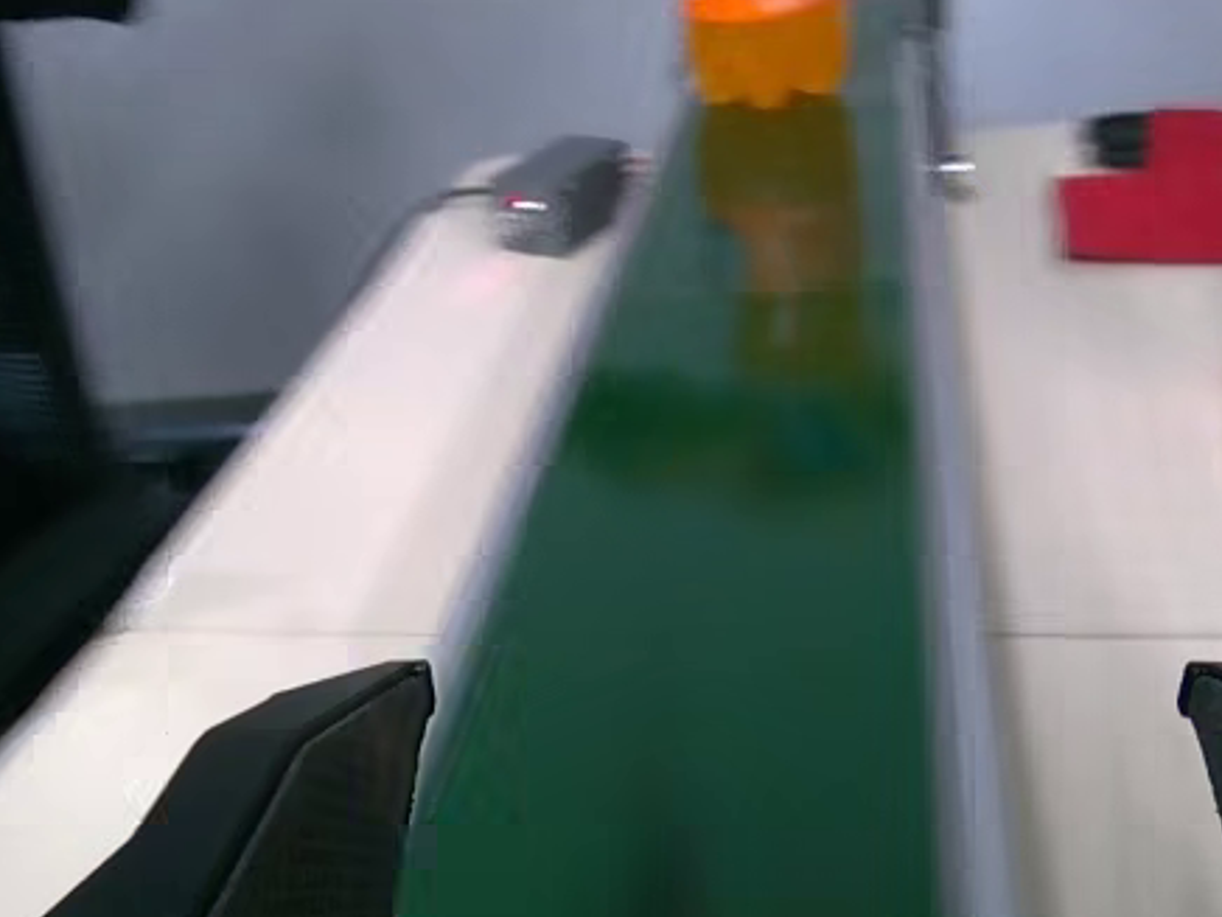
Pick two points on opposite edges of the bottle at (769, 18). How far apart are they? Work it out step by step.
Actual size ~ 6.4 cm
Opposite edges: (685, 18), (847, 18)
Apparent size = 847 - 685 = 162 px
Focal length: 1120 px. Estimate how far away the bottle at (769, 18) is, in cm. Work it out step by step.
Depth = focal length * actual size / apparent size = 1120 * 6.4 / 162 = 44.2 cm
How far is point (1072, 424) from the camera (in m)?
0.365
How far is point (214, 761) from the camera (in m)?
0.074
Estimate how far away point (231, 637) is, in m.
0.332
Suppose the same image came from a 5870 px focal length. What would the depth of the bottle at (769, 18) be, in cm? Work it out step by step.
Depth = focal length * actual size / apparent size = 5870 * 6.4 / 162 = 231.9 cm
